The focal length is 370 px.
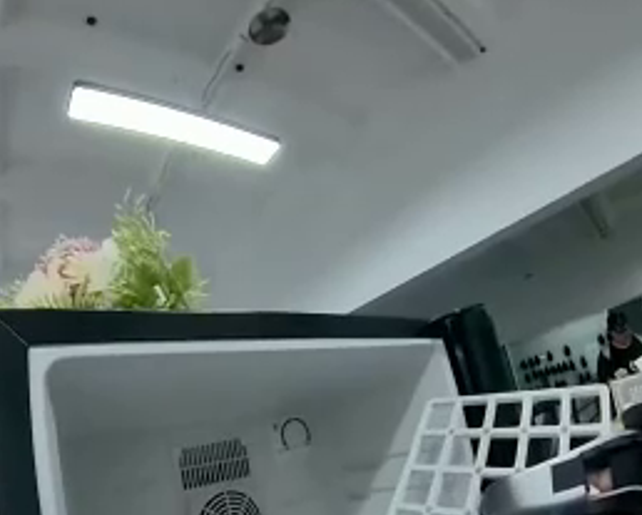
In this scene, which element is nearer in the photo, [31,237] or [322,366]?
[322,366]

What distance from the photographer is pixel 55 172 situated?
9.188 ft

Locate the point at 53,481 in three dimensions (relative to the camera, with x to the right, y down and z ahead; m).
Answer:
(-0.128, 0.102, 0.128)

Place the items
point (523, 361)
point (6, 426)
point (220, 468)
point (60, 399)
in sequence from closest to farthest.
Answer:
point (6, 426), point (60, 399), point (220, 468), point (523, 361)

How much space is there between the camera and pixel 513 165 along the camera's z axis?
100.03 inches

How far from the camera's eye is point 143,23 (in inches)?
84.14

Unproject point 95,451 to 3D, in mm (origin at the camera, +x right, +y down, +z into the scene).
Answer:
(-224, 186, 294)

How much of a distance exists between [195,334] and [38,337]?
3.63 inches

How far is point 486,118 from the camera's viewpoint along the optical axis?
2716mm

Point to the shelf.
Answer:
(471,446)

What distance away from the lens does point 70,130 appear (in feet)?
8.367

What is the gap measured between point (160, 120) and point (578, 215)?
5.018 metres

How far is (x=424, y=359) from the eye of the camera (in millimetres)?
382

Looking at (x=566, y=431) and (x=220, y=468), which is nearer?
(x=566, y=431)

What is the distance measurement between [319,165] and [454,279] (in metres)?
2.430

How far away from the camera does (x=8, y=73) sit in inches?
77.41

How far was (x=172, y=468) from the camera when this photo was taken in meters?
0.334

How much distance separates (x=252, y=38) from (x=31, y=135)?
6.568ft
